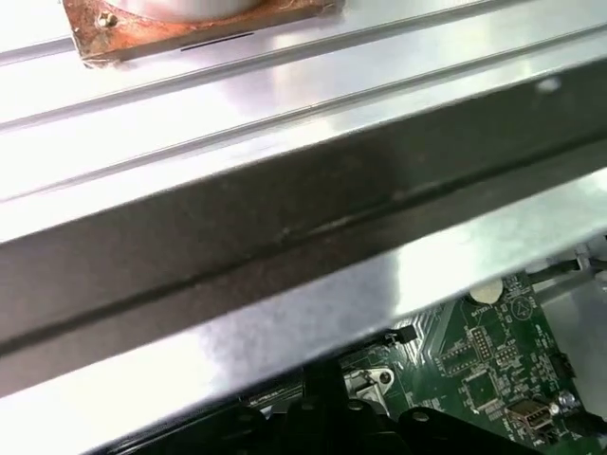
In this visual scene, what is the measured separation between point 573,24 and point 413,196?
0.319m

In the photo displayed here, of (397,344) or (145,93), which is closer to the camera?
(397,344)

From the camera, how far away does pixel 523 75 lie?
247 mm

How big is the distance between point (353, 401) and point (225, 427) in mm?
41

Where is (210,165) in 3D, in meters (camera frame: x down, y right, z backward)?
(-0.036, -0.050, -0.205)

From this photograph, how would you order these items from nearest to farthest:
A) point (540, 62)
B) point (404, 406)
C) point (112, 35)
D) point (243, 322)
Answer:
point (243, 322) < point (404, 406) < point (112, 35) < point (540, 62)

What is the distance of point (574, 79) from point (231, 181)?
3.9cm

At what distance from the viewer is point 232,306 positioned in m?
0.033

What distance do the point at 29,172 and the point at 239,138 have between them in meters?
0.109

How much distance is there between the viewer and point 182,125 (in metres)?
0.208

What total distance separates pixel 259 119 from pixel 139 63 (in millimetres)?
74

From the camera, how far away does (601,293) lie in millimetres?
223

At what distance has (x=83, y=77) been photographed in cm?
20.4

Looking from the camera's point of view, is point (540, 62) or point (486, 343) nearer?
point (486, 343)

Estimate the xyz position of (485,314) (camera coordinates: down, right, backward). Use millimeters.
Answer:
(43, 96, -195)

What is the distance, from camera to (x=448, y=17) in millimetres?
246

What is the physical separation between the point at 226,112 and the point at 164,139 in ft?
0.123

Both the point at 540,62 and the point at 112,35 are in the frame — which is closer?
the point at 112,35

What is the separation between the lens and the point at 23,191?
0.190 metres

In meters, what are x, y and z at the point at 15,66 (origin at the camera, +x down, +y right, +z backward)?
(-0.088, -0.153, -0.200)

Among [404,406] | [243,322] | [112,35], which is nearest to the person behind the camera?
[243,322]

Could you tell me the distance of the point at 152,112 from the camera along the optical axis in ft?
0.680

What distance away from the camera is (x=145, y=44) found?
0.671 feet
